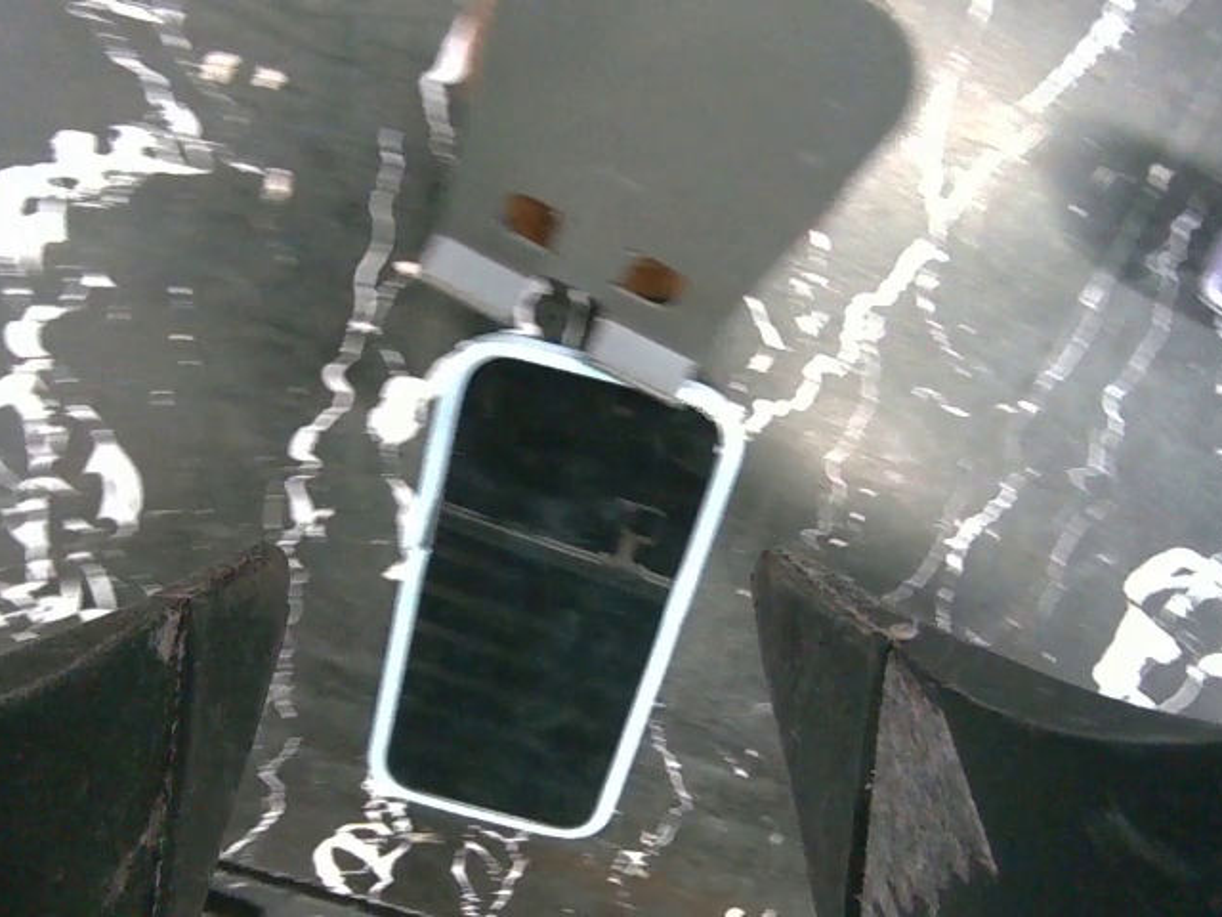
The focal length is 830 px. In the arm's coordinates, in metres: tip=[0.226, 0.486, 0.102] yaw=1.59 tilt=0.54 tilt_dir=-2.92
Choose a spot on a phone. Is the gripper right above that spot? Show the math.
Phone: at (579, 472)
Going straight down, the gripper lands at: (559, 445)
Offset right in the picture ≈ 0.005 m
Offset up in the picture ≈ -0.008 m
Picture right, in the arm's axes = (cos(yaw), sin(yaw)) = (cos(1.59), sin(1.59)) = (-0.019, 1.000)
Picture up, in the arm's axes = (-sin(yaw), cos(yaw)) = (-1.000, -0.019)
Move = offset right * picture right + offset up * picture up = 0.005 * (-0.019, 1.000) + (-0.008) * (-1.000, -0.019) = (0.008, 0.005) m
New position = tip + move = (0.226, 0.486) + (0.008, 0.005) = (0.234, 0.491) m
Length of the move = sqrt(0.008^2 + 0.005^2) = 0.009 m
Lined up (within 0.02 m)? 0.009 < 0.02, so yes
